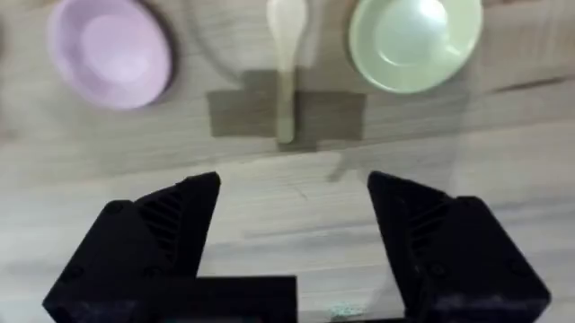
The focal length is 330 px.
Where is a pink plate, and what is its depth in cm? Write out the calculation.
Pixel: (109, 44)
Edges: (50, 54), (169, 54)
Size in the image = 169 - 50 = 119 px
Actual size ≈ 8.2 cm
Distance = focal length × actual size / size in the image = 330 × 8.2 / 119 = 22.7 cm
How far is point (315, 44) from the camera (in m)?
0.221
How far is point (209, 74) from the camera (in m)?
0.236
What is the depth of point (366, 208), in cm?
29.5
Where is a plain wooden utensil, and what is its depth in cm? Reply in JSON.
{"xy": [282, 13], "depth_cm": 21.2}
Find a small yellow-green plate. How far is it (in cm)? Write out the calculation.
Pixel: (414, 36)
Edges: (349, 46), (474, 46)
Size in the image = 474 - 349 = 125 px
Actual size ≈ 7.8 cm
Distance = focal length × actual size / size in the image = 330 × 7.8 / 125 = 20.6 cm
